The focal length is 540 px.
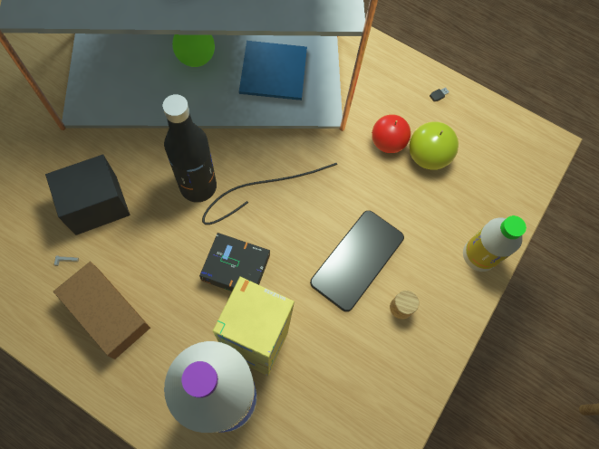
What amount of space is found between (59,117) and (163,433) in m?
0.541

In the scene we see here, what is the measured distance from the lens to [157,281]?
80.8 cm

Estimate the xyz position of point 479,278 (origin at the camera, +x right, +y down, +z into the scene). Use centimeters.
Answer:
(27.9, 8.3, 83.8)

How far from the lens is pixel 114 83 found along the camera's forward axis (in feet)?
3.012

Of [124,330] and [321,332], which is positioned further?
[321,332]

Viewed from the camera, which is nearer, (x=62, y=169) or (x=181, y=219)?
(x=62, y=169)

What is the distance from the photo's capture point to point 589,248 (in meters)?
1.627

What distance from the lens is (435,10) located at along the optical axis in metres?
1.922

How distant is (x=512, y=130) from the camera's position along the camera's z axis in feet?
3.074

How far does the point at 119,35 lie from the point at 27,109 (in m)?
0.206

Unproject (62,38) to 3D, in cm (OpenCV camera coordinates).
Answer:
(-42.3, -33.3, 95.6)

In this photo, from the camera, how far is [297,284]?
2.685 ft

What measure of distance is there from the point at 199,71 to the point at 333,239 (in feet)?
1.243

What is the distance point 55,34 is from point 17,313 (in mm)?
504

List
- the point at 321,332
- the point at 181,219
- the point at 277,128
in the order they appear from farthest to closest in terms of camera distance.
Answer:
the point at 277,128, the point at 181,219, the point at 321,332

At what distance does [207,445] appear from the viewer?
0.731 meters

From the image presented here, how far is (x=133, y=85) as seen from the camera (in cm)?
91.9

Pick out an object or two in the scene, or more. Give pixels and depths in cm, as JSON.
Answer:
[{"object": "tile", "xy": [273, 70], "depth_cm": 93.7}, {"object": "bottle", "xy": [210, 388], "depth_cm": 46.1}]
